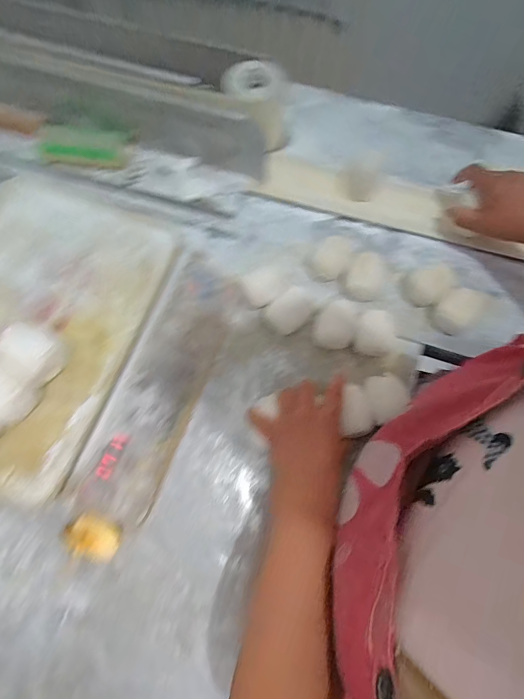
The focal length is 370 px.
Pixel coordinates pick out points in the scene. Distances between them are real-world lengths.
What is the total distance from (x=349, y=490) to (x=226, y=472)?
0.539 ft

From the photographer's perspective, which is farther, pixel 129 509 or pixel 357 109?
pixel 357 109

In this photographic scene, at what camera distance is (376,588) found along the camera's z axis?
0.253 m

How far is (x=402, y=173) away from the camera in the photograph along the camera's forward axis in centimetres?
65.0

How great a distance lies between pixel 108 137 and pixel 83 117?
0.132 ft

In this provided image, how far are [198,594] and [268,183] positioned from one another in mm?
557

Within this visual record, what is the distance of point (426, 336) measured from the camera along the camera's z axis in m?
0.509

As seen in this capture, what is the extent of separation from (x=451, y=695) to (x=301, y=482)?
0.198m

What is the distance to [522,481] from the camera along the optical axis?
232 millimetres

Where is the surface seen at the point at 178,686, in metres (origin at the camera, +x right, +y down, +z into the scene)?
(-0.091, 0.364, 0.403)

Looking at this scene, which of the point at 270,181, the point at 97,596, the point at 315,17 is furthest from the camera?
the point at 315,17

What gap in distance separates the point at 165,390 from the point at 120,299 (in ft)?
0.381

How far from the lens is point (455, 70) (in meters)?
0.472

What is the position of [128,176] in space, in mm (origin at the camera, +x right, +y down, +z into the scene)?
(-207, -267, 576)

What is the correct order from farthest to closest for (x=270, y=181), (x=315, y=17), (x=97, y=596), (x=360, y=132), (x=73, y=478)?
(x=315, y=17) > (x=360, y=132) > (x=270, y=181) > (x=97, y=596) > (x=73, y=478)

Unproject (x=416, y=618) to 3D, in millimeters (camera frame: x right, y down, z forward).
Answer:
(91, 158, 220)

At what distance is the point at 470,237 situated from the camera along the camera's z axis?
0.531 meters

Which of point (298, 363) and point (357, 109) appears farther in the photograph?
point (357, 109)

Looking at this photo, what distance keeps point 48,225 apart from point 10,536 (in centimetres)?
37.3

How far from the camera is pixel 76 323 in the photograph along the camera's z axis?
410mm

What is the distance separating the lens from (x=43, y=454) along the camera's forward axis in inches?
14.82

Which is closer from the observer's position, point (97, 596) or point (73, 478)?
point (73, 478)

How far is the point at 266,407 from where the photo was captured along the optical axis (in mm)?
444
